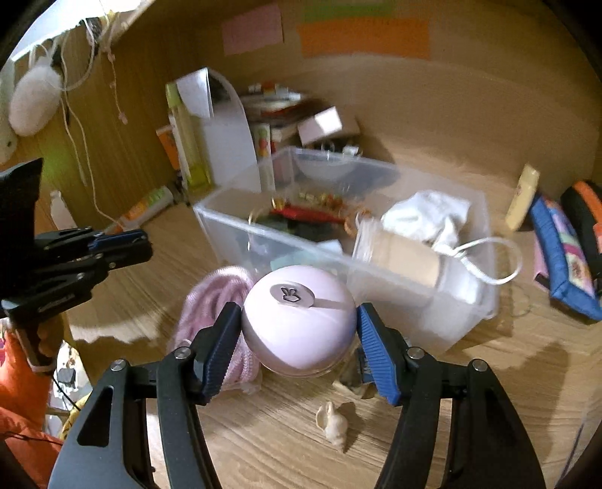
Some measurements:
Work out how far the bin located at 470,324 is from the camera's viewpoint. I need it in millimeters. 113
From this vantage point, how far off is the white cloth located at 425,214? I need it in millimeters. 176
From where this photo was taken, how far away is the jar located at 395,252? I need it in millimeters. 156
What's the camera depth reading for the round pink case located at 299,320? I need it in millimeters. 100
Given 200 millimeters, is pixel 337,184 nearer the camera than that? no
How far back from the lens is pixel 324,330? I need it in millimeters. 98
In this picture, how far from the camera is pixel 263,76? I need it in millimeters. 346
